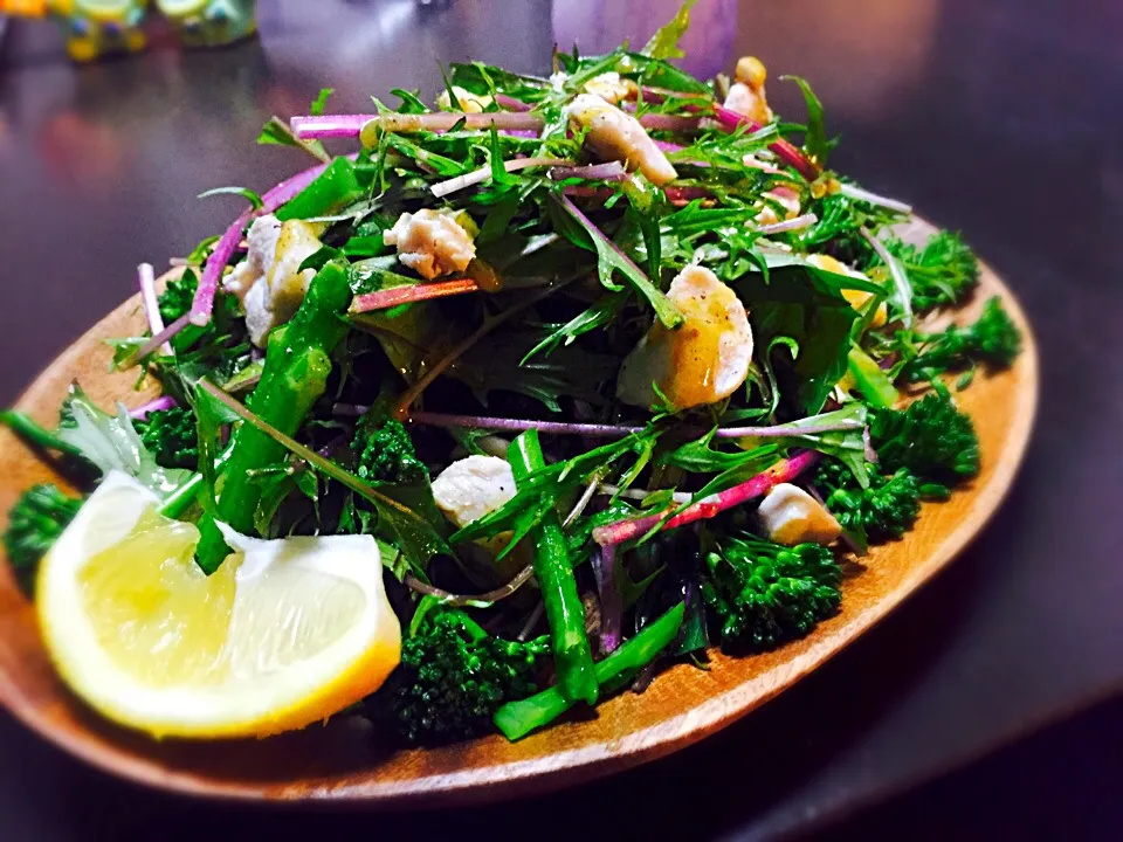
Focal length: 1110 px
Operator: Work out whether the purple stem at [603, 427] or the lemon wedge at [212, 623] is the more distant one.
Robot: Looks like the purple stem.
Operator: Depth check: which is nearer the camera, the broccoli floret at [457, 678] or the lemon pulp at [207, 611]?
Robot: The lemon pulp is nearer.
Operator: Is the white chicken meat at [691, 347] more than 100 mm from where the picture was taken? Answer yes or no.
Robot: Yes
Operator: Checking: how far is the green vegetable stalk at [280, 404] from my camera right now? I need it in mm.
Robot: About 209 mm.
